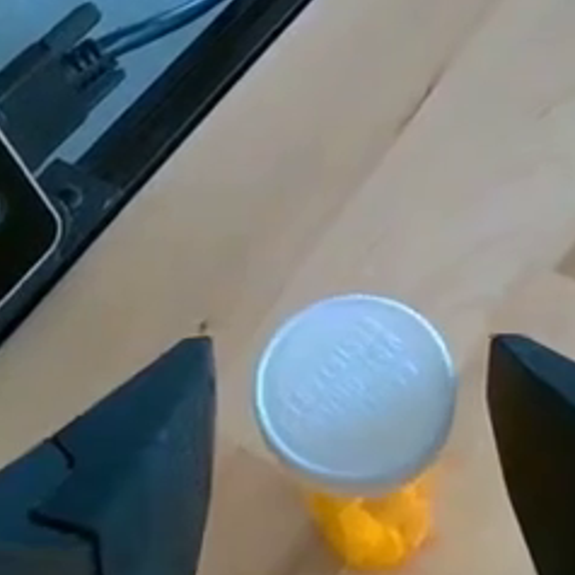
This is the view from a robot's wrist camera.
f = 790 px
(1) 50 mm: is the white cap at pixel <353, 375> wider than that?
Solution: no
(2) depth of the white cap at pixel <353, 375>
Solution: approximately 10.3 cm
